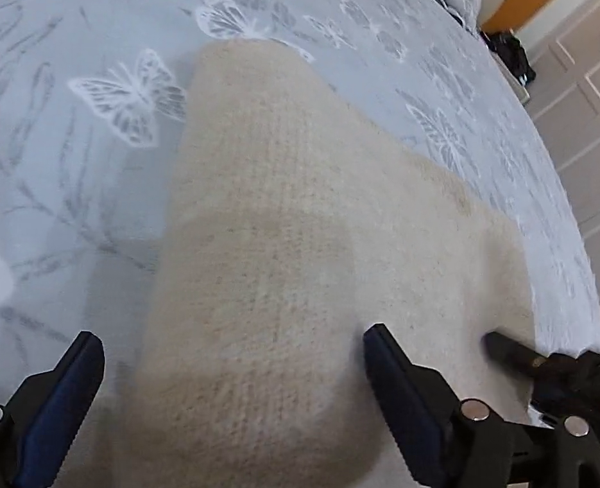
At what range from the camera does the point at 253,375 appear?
10.1 cm

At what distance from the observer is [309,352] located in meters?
0.11

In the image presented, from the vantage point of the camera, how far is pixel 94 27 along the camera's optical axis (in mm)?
199

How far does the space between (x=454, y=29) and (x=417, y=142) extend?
99.0 cm

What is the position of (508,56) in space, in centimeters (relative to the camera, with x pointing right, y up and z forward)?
(126.7, 104.5, 188.9)

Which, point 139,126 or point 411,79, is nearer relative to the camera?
point 139,126

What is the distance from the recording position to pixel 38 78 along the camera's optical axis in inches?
6.35

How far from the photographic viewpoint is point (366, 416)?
0.369 feet

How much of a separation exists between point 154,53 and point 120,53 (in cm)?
2.4

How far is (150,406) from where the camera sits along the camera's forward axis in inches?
3.79

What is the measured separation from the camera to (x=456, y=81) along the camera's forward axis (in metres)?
0.67

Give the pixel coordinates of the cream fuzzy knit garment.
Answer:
(295, 271)

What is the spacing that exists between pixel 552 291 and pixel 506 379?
17.31 inches

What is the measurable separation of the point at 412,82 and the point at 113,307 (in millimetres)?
470

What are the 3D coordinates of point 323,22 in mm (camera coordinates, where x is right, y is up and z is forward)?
(36, 251, 404)

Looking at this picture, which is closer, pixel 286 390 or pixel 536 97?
pixel 286 390

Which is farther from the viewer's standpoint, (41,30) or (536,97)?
(536,97)

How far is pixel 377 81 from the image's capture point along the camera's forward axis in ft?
1.32
